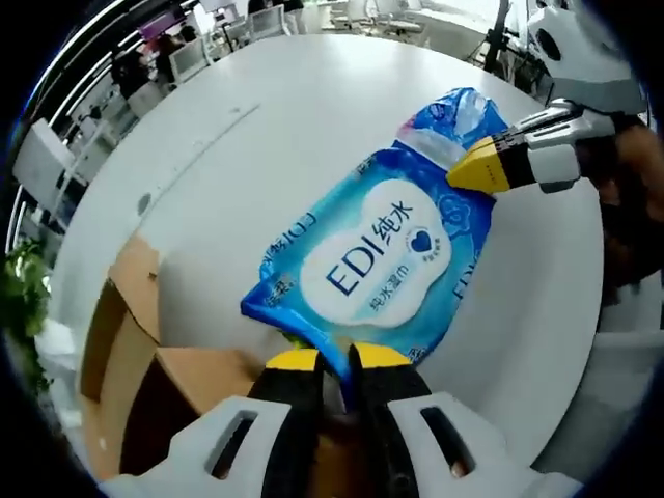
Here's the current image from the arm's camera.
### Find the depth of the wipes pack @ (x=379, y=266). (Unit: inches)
I'd say 5.2 in.

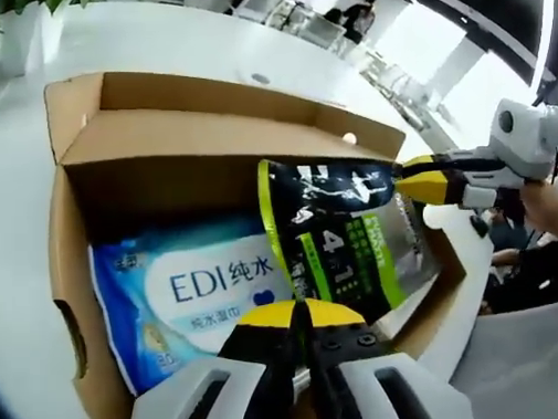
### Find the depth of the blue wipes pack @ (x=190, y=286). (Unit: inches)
I'd say 5.3 in.

